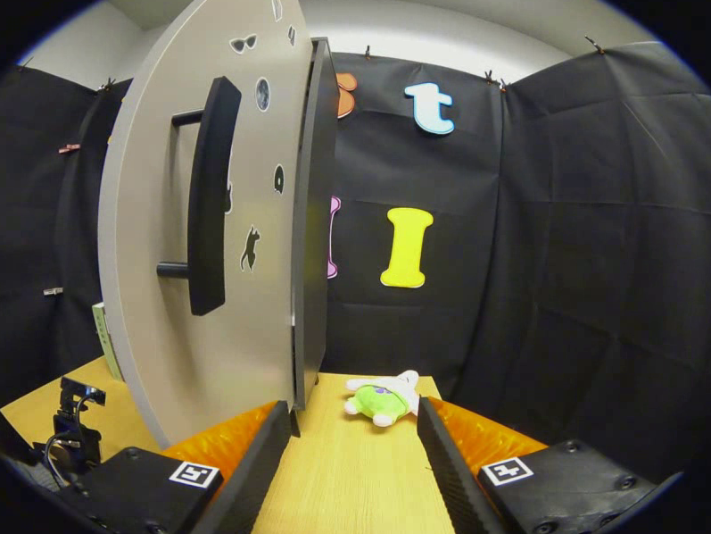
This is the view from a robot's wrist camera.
From the camera, how far is the point at (182, 100)? Report lengths in centimeters. Number only. 11.7
What's the depth of the point at (178, 296) in this frame? Report lengths in centimeters. Number only. 14.8
Can you tell how far the point at (537, 97) is from the camera? Report lengths in centimeters. Number only. 66.0
What depth does the camera see the point at (345, 79) at? Report lengths in centimeters. Number only. 77.6
